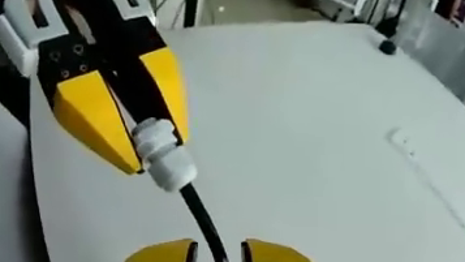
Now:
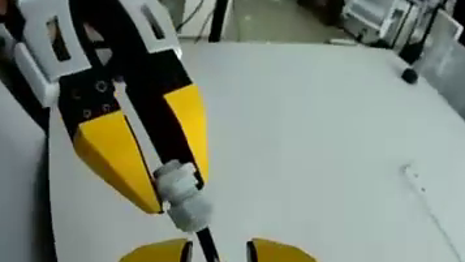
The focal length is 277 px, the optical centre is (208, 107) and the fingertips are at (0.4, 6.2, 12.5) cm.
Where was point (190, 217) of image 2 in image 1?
[169, 171]
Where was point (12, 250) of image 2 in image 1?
[3, 252]
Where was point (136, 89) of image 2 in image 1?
[112, 52]
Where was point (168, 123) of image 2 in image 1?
[144, 82]
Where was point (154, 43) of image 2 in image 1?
[128, 11]
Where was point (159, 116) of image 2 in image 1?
[135, 76]
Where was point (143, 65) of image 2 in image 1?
[119, 31]
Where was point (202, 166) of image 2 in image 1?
[180, 124]
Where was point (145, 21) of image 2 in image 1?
out of view
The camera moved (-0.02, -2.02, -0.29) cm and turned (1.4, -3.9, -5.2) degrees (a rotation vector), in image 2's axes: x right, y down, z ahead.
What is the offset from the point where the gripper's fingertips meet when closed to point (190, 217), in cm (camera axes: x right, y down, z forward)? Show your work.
Same point in image 1: (169, 171)
Lens distortion: too large to triangulate
Depth by eye ≈ 11.6 cm
Right of the camera ≈ -0.8 cm
Down from the camera ≈ 4.9 cm
Offset = (right, down, depth) − fingertips = (-0.8, 4.9, 11.6) − (0.4, 6.2, 12.5) = (-1.2, -1.3, -0.9) cm
Between the fingers? maybe
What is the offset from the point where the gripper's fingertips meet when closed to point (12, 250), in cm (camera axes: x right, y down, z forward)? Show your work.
Same point in image 1: (3, 252)
Lens distortion: too large to triangulate
Depth by eye ≈ 20.6 cm
Right of the camera ≈ -20.6 cm
Down from the camera ≈ 15.0 cm
Offset = (right, down, depth) − fingertips = (-20.6, 15.0, 20.6) − (0.4, 6.2, 12.5) = (-21.0, 8.8, 8.1) cm
Between the fingers? no
